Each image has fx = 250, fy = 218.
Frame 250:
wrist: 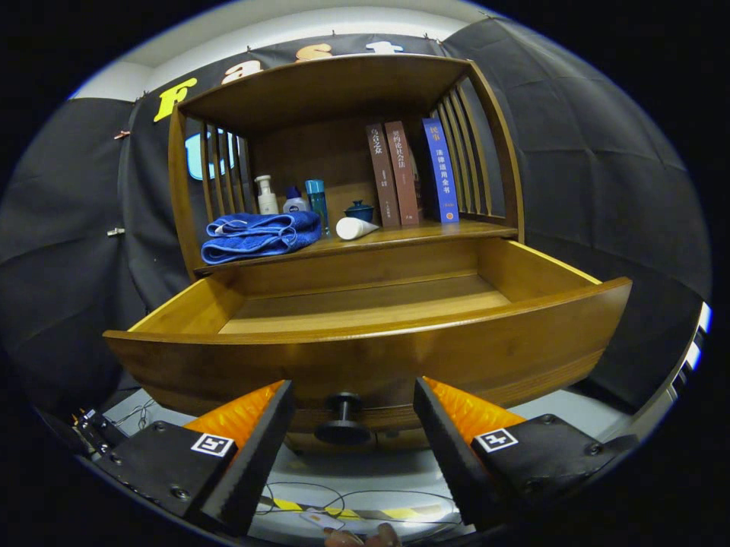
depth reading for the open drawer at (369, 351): 135 mm
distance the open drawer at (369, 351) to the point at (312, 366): 37 mm
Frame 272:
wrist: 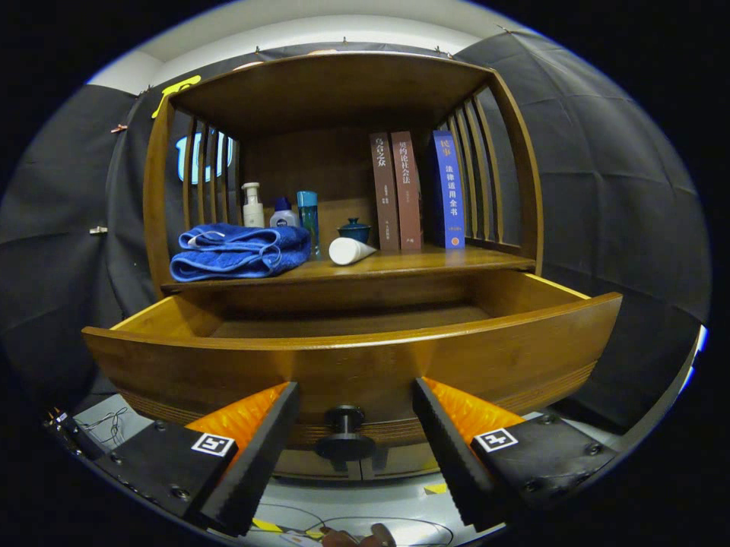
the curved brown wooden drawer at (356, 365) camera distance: 134 mm
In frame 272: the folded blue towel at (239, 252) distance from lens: 283 mm
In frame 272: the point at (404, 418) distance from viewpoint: 144 mm
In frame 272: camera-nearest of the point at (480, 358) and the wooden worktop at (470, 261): the point at (480, 358)
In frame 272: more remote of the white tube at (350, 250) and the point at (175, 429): the white tube at (350, 250)
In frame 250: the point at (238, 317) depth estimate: 420 mm
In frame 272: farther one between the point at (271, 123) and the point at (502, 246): the point at (271, 123)
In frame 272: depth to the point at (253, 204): 465 mm
